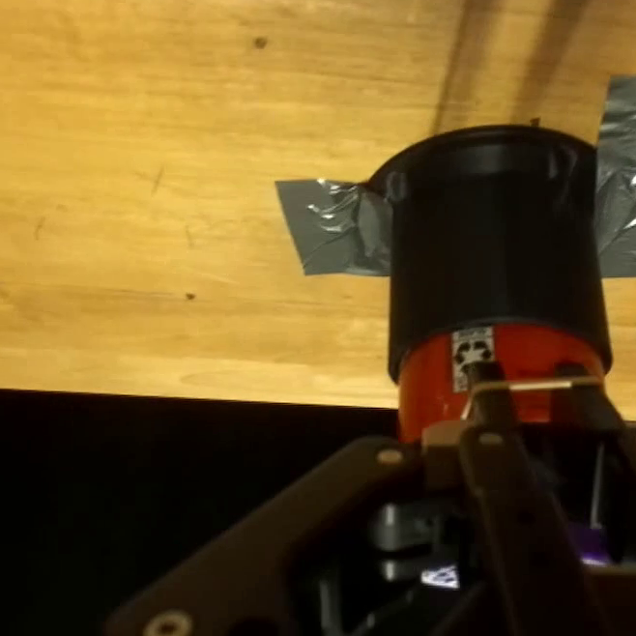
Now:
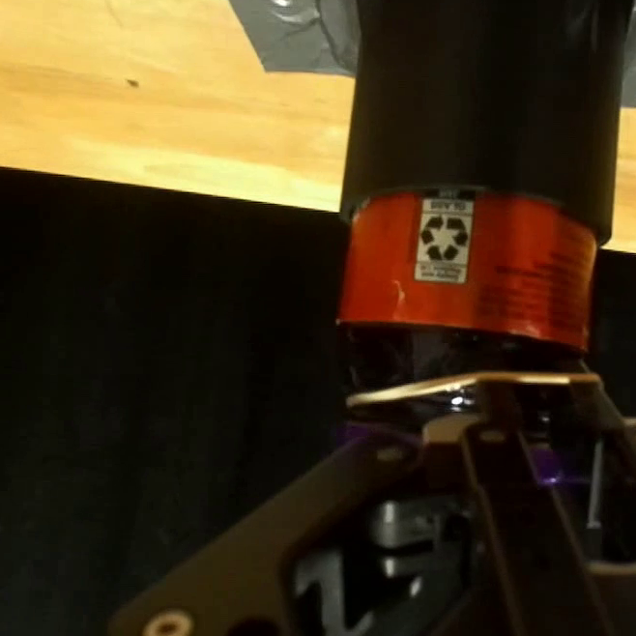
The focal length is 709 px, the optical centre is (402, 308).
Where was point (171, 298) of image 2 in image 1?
[183, 517]
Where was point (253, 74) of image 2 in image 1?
[294, 279]
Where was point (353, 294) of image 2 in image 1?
[416, 417]
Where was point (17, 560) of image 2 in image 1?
out of view
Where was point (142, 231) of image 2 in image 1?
[155, 454]
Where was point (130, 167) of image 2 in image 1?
[167, 379]
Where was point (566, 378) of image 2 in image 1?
on the gripper
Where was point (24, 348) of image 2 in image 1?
[33, 584]
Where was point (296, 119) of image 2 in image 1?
[325, 316]
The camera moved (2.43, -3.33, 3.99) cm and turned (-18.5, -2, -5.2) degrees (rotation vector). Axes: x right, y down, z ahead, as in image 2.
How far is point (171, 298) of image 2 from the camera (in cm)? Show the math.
Same point in image 1: (183, 517)
Lens distortion: small
Without the rotation = (183, 517) rotated by (18.5, 2, 5.2) degrees = (210, 263)
Parallax in x = 210 − 171 = 39 px
Pixels from centre = 210 − 402 = -192 px
Depth = (focal length × move right − pixels from centre × move ahead) ÷ parallax = (709 × 2.43 − (-192) × 3.99) ÷ 39 = (1722.87 − (-766.08)) ÷ 39 = 2488.95 ÷ 39 = 63.8 cm
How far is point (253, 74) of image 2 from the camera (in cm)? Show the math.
Same point in image 1: (294, 279)
Lens distortion: small
Without the rotation = (294, 279) rotated by (18.5, 2, 5.2) degrees = (327, 30)
Parallax in x = 327 − 253 = 74 px
Pixels from centre = 327 − 402 = -75 px
Depth = (focal length × move right − pixels from centre × move ahead) ÷ parallax = (709 × 2.43 − (-75) × 3.99) ÷ 74 = (1722.87 − (-299.25)) ÷ 74 = 2022.12 ÷ 74 = 27.3 cm
